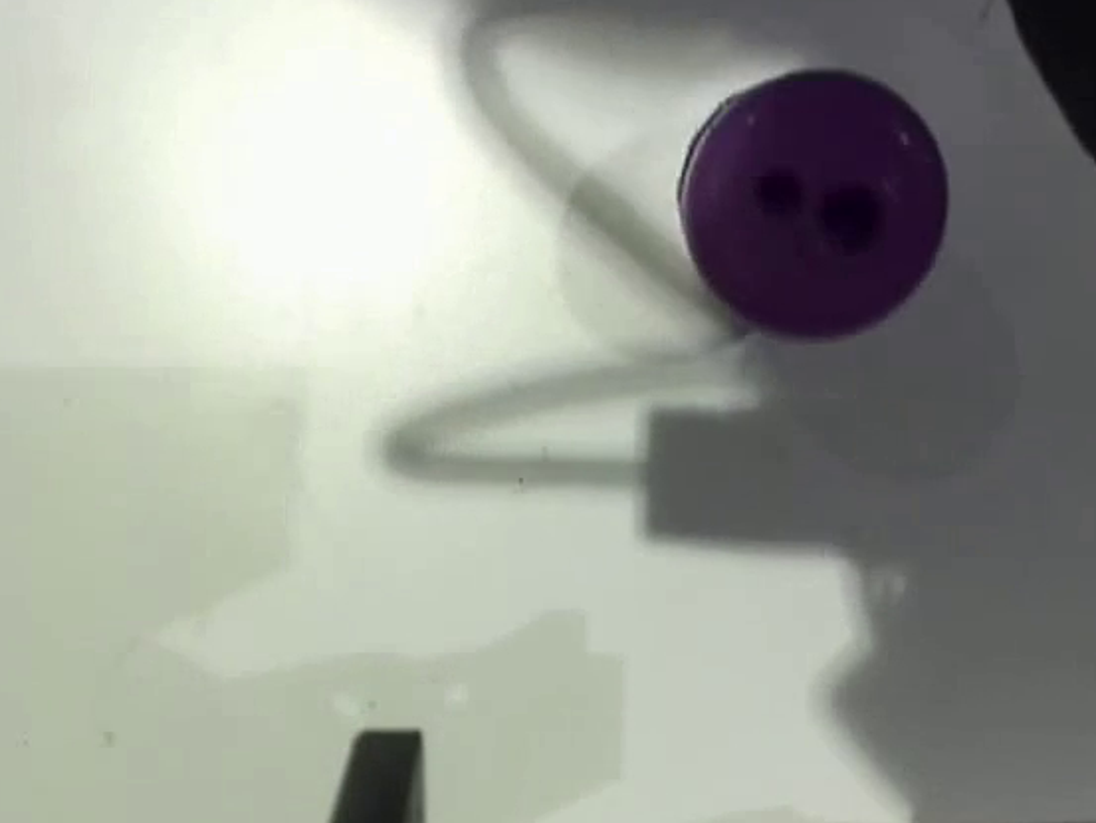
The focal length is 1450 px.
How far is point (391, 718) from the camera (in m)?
0.350
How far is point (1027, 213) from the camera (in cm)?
30.4
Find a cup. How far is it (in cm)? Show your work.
Pixel: (811, 205)
Opposite edges: (690, 259), (938, 153)
Size in the image = sqrt((938 - 690)**2 + (259 - 153)**2) = 270 px
Physical size ~ 4.5 cm
Depth = focal length * physical size / size in the image = 1450 * 4.5 / 270 = 24.2 cm
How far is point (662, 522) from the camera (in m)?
0.330
